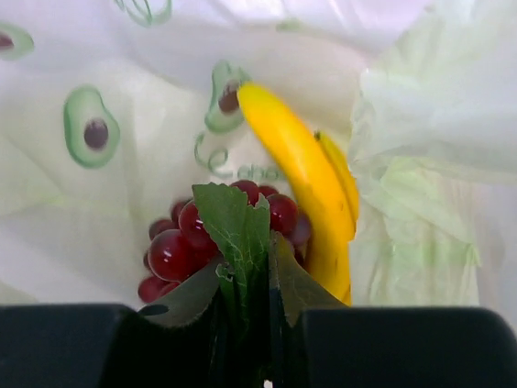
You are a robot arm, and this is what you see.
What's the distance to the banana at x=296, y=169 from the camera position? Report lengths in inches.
8.6 in
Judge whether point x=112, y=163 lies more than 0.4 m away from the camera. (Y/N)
N
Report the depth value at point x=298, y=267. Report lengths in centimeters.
10.6 cm
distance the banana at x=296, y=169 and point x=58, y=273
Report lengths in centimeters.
18.9 cm
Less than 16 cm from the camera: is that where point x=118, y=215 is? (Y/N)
N
